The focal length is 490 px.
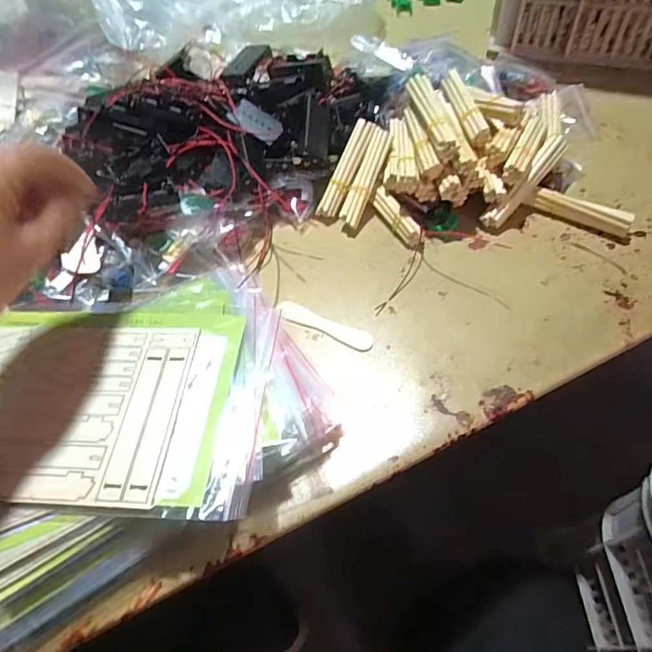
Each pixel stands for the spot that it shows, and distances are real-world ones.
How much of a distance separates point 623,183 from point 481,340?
250 mm

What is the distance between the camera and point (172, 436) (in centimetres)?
31.1

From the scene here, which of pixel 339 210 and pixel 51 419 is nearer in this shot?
pixel 51 419

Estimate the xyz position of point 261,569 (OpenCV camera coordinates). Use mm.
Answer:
(-122, 463, 928)

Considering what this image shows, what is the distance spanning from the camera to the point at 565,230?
46.0 cm

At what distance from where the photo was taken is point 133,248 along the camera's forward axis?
451 millimetres

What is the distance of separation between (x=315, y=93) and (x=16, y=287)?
0.33 meters

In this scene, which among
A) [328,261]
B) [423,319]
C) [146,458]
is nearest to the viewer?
[146,458]

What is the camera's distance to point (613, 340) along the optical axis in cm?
39.1

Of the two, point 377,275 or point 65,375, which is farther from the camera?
point 377,275

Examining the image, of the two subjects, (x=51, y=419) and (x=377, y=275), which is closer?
(x=51, y=419)

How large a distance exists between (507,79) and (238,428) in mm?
477

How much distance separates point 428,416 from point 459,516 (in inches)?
23.75

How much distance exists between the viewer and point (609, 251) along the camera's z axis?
0.44 metres

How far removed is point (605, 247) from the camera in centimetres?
44.4

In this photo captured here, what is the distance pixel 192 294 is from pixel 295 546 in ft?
2.32

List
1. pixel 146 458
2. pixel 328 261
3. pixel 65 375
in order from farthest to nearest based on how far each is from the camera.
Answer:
pixel 328 261, pixel 65 375, pixel 146 458

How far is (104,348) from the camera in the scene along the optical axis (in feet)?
1.16

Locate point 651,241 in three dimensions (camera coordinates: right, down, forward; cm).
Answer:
(29.4, -7.7, 44.2)

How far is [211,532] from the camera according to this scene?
0.33 meters

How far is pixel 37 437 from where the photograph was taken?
1.040 ft

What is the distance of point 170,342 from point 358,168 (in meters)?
0.26

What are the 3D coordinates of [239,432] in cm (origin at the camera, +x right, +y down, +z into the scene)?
(-5.6, 6.8, 31.3)
